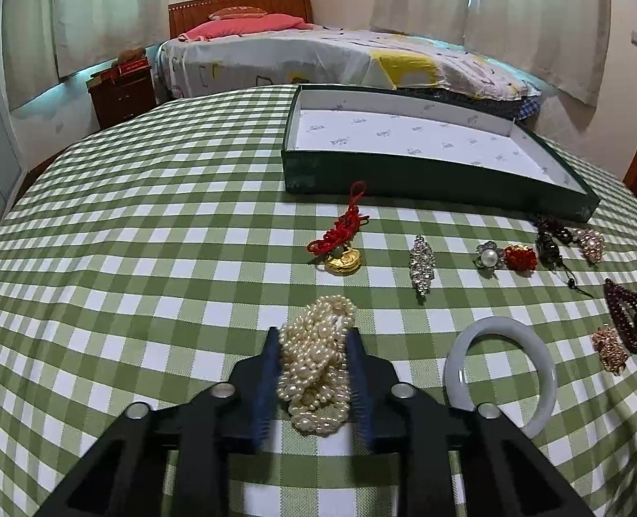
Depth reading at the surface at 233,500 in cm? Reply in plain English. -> 7.7 cm.
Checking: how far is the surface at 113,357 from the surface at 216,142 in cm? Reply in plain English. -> Roughly 23.3 cm.
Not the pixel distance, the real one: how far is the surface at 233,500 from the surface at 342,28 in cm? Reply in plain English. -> They're about 279.2 cm apart.
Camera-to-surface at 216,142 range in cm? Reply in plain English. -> 26.9 cm from the camera.
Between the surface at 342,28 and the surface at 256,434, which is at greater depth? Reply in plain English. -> The surface at 342,28, by depth.
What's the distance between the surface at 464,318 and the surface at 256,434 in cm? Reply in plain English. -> Approximately 12.1 cm.
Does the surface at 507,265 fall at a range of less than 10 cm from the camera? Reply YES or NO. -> NO
